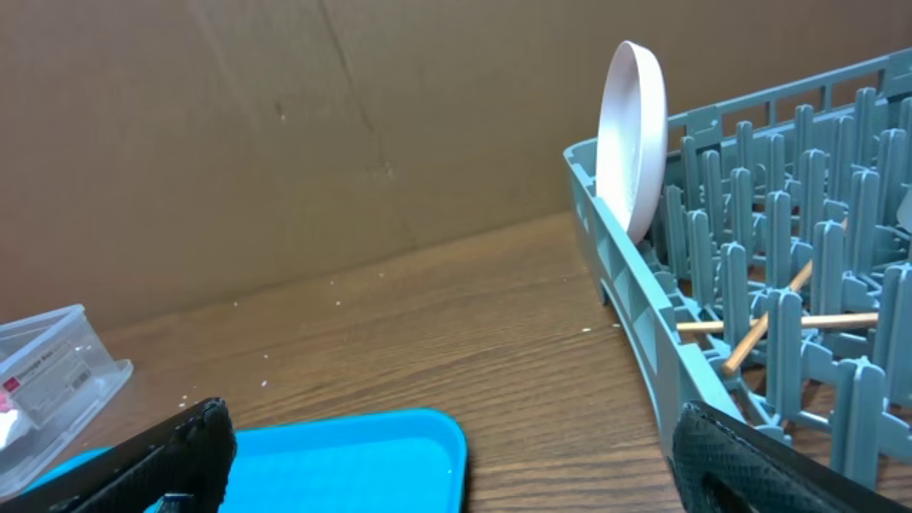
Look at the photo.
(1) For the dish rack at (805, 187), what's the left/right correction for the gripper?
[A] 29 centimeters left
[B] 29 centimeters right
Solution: B
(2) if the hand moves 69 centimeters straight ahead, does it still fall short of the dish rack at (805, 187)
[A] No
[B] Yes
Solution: A
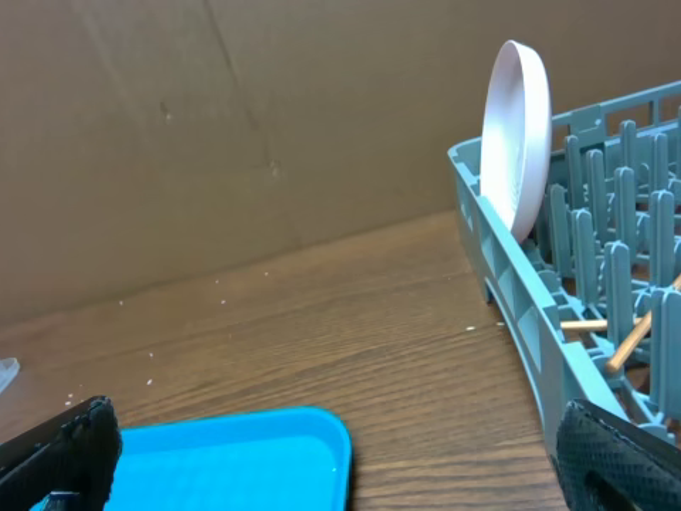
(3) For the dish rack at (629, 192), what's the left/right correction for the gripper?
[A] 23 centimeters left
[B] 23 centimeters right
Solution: B
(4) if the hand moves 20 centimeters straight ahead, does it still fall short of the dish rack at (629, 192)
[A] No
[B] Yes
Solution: B
